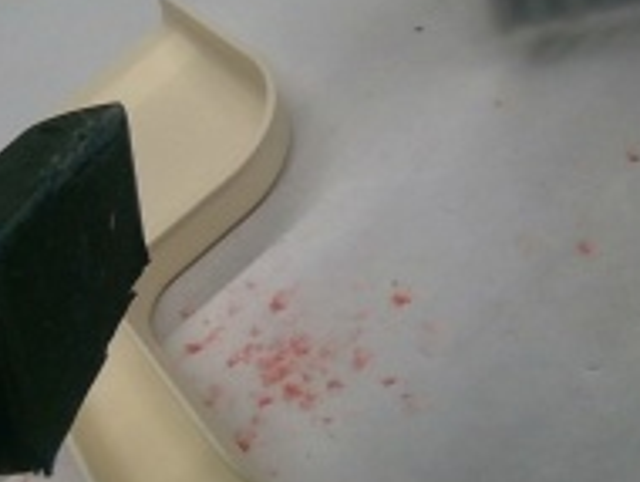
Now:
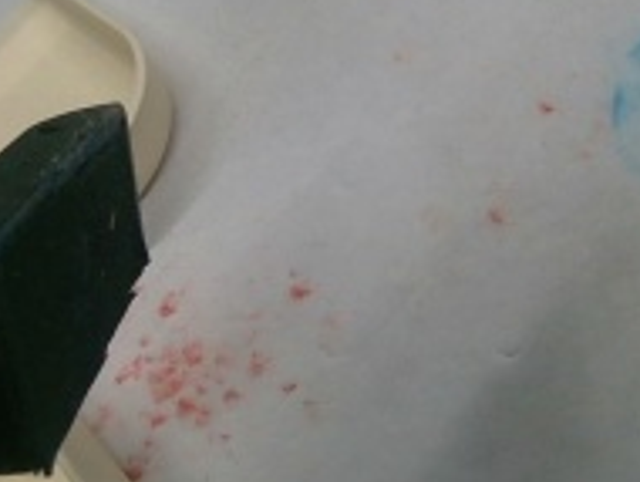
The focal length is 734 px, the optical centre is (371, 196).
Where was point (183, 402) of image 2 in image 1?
[289, 387]
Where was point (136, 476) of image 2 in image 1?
[245, 447]
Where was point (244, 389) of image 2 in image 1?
[346, 380]
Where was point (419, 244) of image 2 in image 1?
[513, 266]
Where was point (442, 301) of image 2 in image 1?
[533, 317]
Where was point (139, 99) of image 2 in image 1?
[268, 121]
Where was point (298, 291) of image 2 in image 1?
[399, 298]
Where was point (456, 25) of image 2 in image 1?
[553, 79]
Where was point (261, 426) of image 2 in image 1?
[361, 413]
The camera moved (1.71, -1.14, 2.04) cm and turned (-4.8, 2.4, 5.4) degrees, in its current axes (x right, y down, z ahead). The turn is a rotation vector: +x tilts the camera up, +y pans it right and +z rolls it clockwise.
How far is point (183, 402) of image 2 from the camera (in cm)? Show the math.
In image 1: (289, 387)
Lens distortion: small
Corrected for the turn = (289, 387) rotated by (4.8, -2.4, -5.4) degrees = (275, 332)
Parallax in x = 275 - 183 = 92 px
Pixels from centre = 275 - 371 = -96 px
Depth = (focal length * move right - pixels from centre * move ahead) / parallax = (734 * 1.71 - (-96) * 2.04) / 92 = (1255.14 - (-195.84)) / 92 = 1450.98 / 92 = 15.8 cm
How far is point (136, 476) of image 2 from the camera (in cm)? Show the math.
In image 1: (245, 447)
Lens distortion: small
Corrected for the turn = (245, 447) rotated by (4.8, -2.4, -5.4) degrees = (238, 394)
Parallax in x = 238 - 136 = 102 px
Pixels from centre = 238 - 371 = -133 px
Depth = (focal length * move right - pixels from centre * move ahead) / parallax = (734 * 1.71 - (-133) * 2.04) / 102 = (1255.14 - (-271.32)) / 102 = 1526.46 / 102 = 15.0 cm
